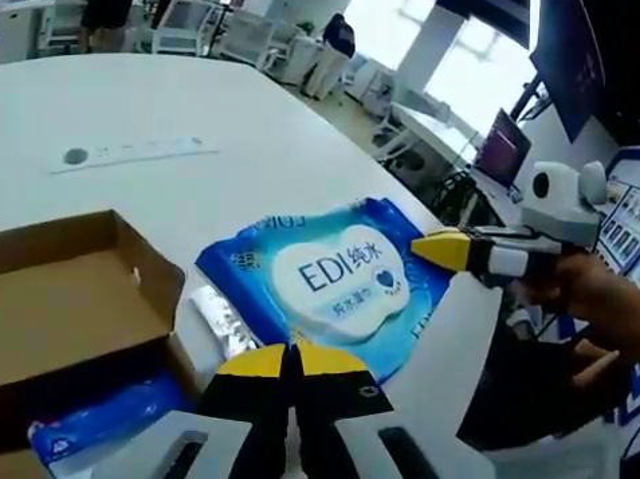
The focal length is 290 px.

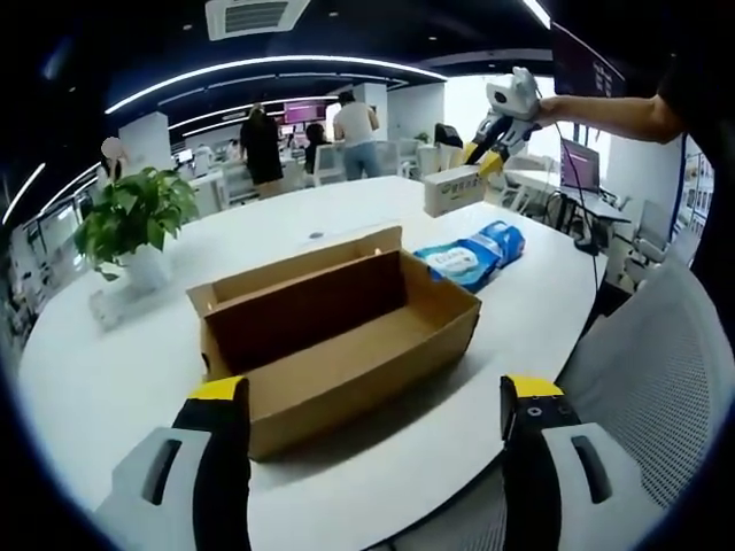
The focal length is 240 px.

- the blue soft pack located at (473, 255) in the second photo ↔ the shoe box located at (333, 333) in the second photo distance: 12.2 inches.
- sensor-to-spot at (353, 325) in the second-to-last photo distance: 6.1 inches.
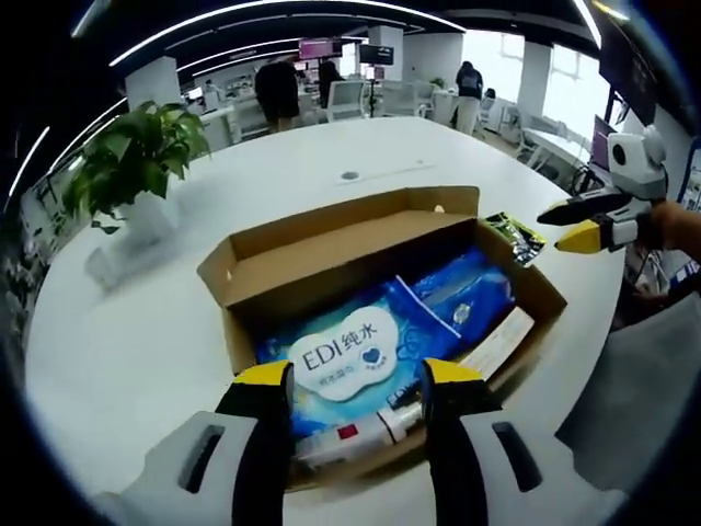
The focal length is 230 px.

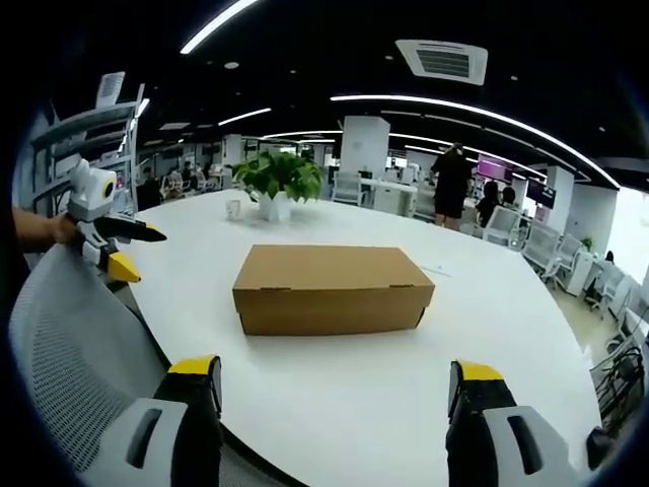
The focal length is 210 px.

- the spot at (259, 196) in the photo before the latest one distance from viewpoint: 18.2 inches.
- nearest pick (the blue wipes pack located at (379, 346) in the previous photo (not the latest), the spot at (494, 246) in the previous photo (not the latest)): The blue wipes pack located at (379, 346) in the previous photo (not the latest).
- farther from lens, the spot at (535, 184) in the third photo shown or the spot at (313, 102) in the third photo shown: The spot at (313, 102) in the third photo shown.
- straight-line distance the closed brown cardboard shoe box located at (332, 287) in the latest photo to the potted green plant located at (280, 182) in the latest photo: 24.0 inches.
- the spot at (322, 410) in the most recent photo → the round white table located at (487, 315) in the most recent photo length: 15.8 inches.
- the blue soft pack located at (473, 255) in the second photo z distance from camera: 18.1 inches.
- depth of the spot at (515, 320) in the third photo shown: 7.2 inches.
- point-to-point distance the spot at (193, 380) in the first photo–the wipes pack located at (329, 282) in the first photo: 3.8 inches.
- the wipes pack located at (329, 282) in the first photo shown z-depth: 6.6 inches.
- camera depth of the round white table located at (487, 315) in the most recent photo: 15.0 inches.
